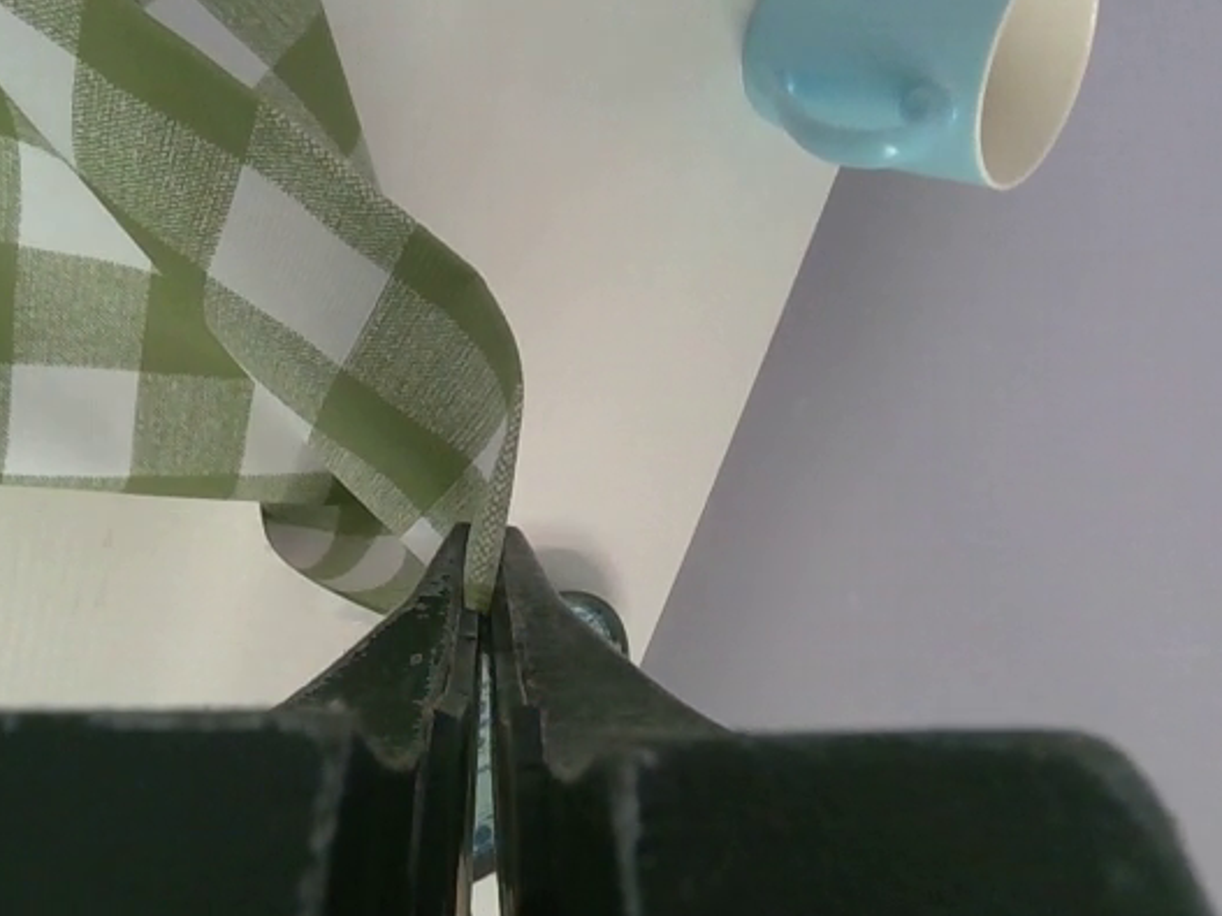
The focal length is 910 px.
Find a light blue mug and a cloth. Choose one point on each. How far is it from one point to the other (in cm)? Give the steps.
Light blue mug: at (933, 59), depth ≈ 29.7 cm
Cloth: at (77, 237), depth ≈ 20.4 cm
Gap across the image ≈ 25.2 cm
Depth gap = 29.7 - 20.4 = 9.3 cm
Total distance = sqrt(gap across the image^2 + depth gap^2) = sqrt(25.2^2 + 9.3^2) = 26.9 cm
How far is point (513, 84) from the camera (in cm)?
29.8
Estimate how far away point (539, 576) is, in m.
0.116
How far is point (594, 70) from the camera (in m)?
0.318
